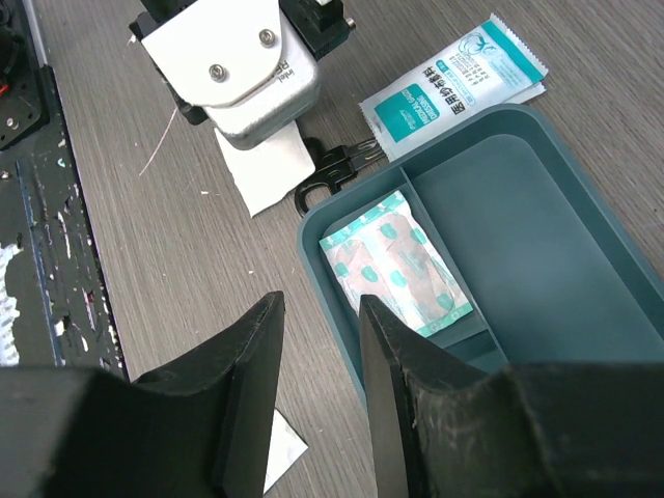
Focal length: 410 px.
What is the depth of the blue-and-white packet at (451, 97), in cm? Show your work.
Physical span: about 10.3 cm
Edge pixels: (382, 144), (526, 47)
Span in pixels = sqrt((526 - 382)^2 + (144 - 47)^2) = 174 px
Distance = focal length * physical span / span in pixels = 410 * 10.3 / 174 = 24.3 cm
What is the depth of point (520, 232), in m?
0.23
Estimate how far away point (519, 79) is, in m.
0.24
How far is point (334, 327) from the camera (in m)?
0.23
